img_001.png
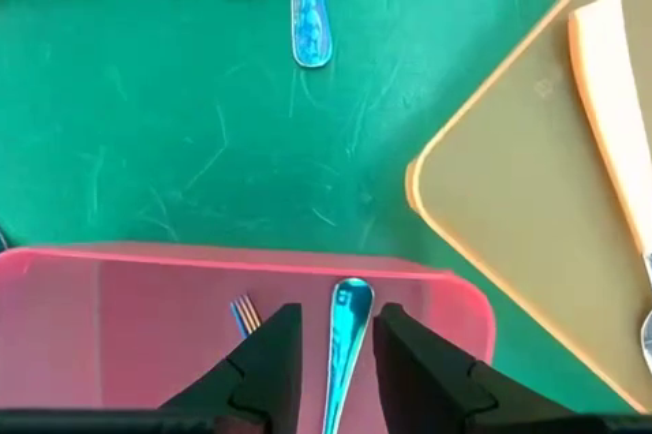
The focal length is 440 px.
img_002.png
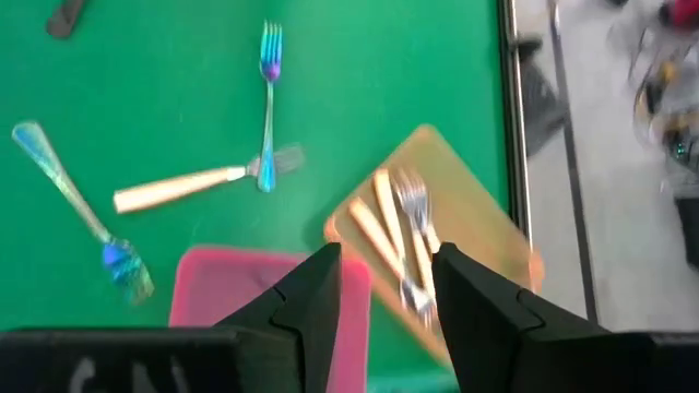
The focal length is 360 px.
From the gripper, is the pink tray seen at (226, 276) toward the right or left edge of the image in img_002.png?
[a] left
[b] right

a

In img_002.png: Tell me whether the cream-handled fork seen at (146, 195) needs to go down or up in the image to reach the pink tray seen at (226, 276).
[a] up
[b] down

b

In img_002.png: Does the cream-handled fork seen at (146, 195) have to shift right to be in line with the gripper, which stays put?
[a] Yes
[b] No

a

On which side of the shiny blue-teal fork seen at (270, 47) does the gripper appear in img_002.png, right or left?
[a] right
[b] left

a

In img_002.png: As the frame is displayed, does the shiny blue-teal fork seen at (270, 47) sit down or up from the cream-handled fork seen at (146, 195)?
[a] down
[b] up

b

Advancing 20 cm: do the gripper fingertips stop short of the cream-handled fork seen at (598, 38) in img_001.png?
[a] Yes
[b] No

b

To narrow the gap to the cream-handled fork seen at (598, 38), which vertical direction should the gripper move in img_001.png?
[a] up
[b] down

a

